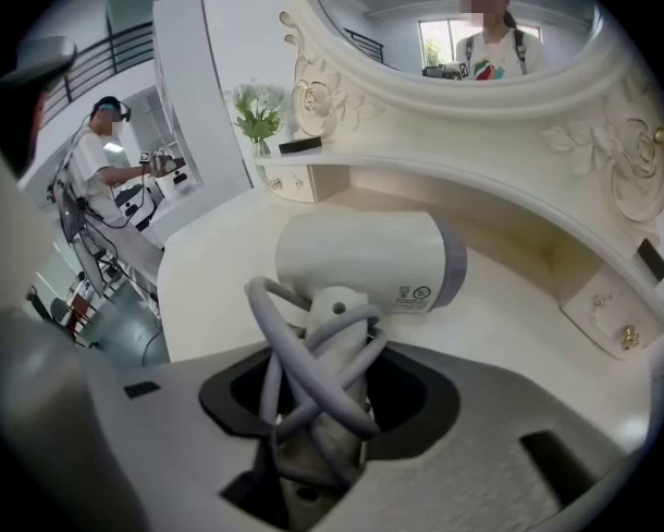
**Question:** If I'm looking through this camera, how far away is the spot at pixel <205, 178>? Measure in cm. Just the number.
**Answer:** 65.6

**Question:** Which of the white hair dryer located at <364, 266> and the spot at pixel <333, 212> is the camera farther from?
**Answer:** spot at pixel <333, 212>

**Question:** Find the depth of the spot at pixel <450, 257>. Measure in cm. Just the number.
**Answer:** 8.6

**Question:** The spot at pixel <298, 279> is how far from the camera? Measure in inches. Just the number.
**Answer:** 3.9

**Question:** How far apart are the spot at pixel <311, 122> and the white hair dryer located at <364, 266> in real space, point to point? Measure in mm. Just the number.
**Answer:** 365

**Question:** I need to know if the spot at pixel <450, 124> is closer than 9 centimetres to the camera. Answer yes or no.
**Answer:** No.

